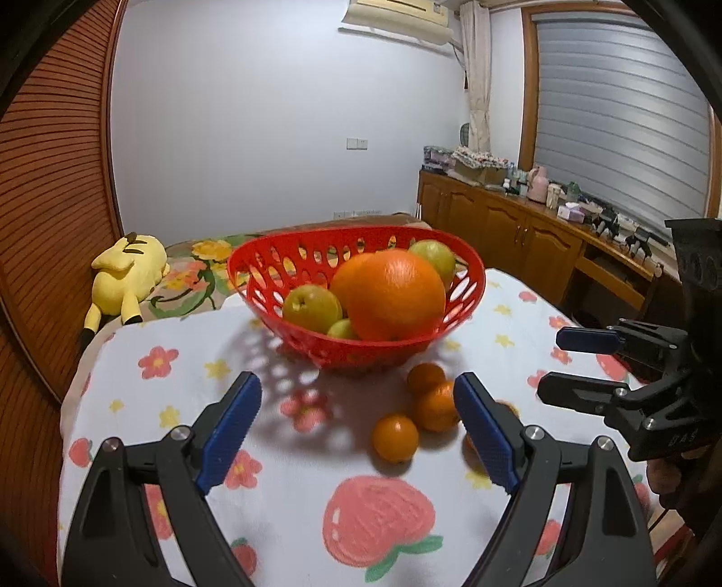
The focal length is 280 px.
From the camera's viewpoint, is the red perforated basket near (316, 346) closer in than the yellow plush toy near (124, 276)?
yep

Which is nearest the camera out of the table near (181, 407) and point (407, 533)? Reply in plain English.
Point (407, 533) is nearer.

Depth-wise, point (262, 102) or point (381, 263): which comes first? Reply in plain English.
Point (381, 263) is closest.

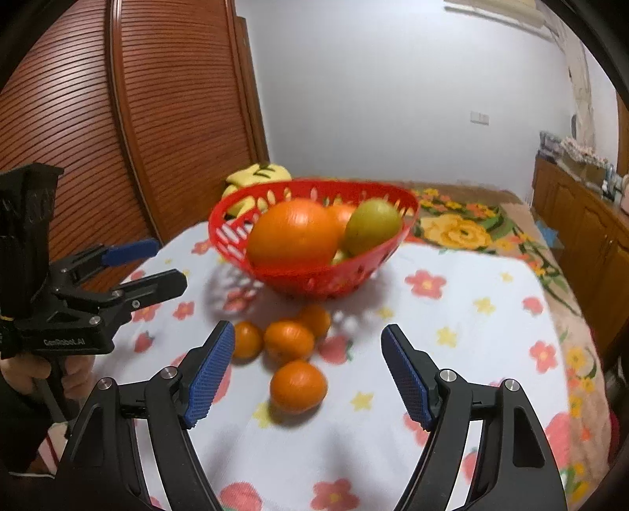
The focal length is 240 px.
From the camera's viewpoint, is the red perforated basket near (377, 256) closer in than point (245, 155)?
yep

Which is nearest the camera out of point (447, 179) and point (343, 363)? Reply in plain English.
Point (343, 363) is nearer.

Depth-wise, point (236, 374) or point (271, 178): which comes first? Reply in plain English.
Point (236, 374) is closest.

